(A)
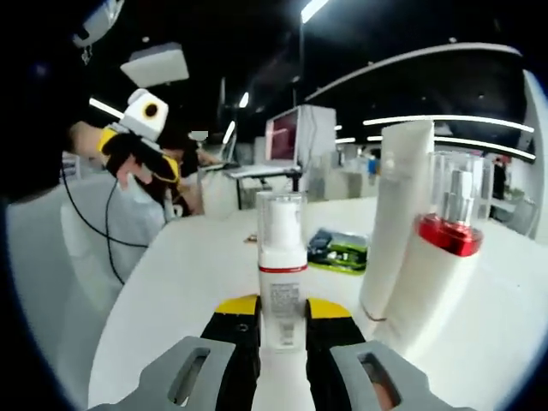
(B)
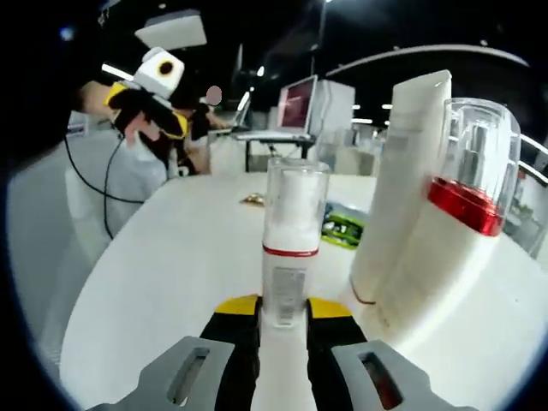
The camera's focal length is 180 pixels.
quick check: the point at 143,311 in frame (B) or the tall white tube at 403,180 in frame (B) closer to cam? The tall white tube at 403,180 in frame (B).
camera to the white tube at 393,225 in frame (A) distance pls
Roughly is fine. 107 mm.
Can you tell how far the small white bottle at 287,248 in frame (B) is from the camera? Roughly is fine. 83 mm.
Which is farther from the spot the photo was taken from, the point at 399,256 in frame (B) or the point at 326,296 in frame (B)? The point at 326,296 in frame (B).
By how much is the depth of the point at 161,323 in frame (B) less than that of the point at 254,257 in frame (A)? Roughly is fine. 192 mm.
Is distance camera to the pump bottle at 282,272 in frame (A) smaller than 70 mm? No.
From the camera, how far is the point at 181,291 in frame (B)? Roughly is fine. 140 mm.
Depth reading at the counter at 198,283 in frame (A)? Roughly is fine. 223 mm.
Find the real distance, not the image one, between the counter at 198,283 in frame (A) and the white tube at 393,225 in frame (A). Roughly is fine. 244 mm.
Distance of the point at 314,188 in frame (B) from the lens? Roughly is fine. 73 mm.
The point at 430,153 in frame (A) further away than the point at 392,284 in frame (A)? No.
